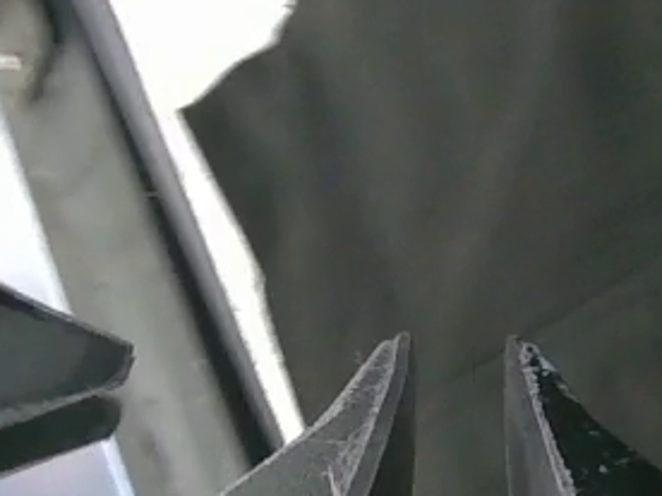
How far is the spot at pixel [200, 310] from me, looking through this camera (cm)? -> 35.9 centimetres.
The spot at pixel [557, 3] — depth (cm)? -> 17.3 centimetres from the camera.
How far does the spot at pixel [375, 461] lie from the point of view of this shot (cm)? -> 9.7 centimetres.
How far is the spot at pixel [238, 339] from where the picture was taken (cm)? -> The depth is 33.9 centimetres.
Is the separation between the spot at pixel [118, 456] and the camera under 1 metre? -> Yes.
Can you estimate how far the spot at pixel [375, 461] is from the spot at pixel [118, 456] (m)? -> I'd say 0.370 metres.
